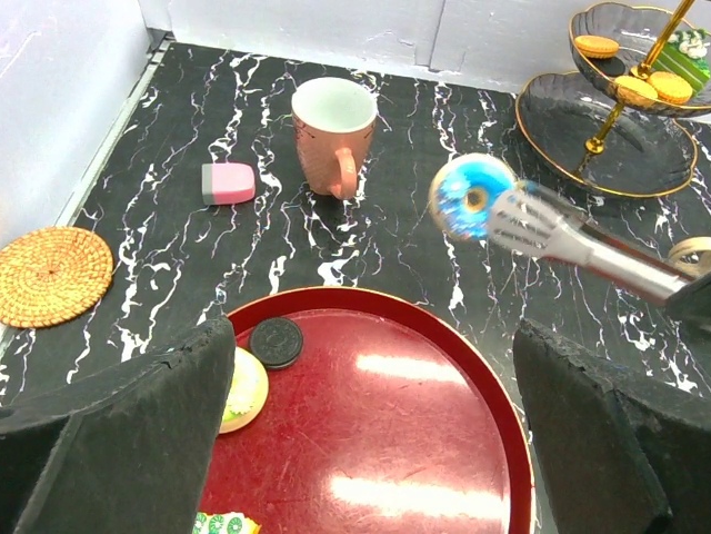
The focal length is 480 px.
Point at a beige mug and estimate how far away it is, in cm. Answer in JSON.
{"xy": [334, 110], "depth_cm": 45.8}
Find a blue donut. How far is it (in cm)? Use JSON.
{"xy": [476, 175], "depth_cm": 37.5}
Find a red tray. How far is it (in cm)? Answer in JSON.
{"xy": [380, 450], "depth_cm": 38.3}
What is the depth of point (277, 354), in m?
0.40
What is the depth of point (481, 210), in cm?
38.0
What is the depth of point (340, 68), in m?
0.67
